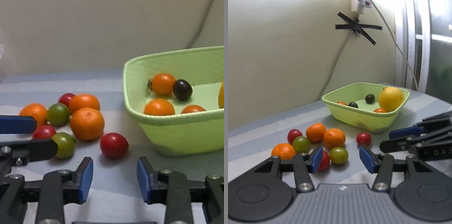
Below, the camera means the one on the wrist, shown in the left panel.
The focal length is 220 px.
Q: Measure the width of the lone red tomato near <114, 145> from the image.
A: 3 centimeters.
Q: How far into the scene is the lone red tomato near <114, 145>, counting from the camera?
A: 20 centimeters.
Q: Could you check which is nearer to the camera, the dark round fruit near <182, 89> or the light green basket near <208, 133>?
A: The light green basket.
